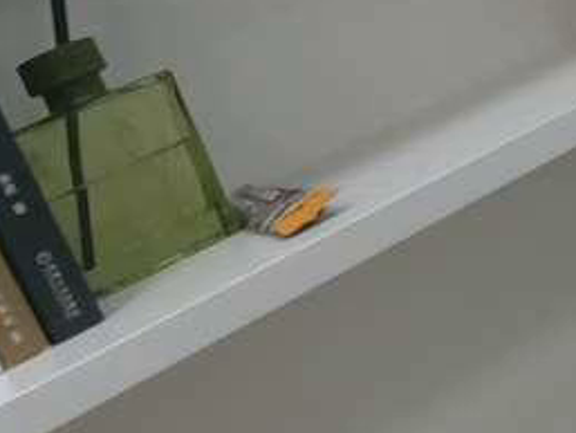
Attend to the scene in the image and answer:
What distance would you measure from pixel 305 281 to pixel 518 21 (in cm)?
41.9

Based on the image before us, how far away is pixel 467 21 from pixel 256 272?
0.397 m

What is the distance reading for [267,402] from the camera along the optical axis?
1.997 ft

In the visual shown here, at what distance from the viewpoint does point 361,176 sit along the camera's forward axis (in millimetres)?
479

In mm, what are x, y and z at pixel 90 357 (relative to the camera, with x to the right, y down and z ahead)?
(-73, 52, 327)

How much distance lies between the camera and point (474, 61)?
0.683 meters

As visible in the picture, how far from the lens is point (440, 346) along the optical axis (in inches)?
26.19

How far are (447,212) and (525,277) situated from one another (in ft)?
1.105

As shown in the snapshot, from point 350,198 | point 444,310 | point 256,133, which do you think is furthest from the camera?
point 444,310

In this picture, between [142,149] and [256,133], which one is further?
[256,133]

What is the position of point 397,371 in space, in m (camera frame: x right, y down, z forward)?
(0.082, 0.116, 0.651)

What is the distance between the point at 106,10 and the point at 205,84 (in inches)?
2.96

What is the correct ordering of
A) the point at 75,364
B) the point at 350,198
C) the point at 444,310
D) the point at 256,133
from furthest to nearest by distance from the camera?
the point at 444,310 > the point at 256,133 > the point at 350,198 > the point at 75,364

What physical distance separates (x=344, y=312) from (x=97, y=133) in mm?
256

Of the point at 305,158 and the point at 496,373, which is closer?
the point at 305,158

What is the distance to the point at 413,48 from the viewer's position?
662 millimetres

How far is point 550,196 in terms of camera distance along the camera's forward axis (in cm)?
70.8

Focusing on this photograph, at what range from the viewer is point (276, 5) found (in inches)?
24.36

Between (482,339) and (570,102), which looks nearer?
(570,102)

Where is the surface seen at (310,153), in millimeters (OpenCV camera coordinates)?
(16, -43, 628)

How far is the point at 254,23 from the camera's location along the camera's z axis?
613 mm

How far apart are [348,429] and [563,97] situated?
0.296m

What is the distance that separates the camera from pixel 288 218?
40.2 centimetres
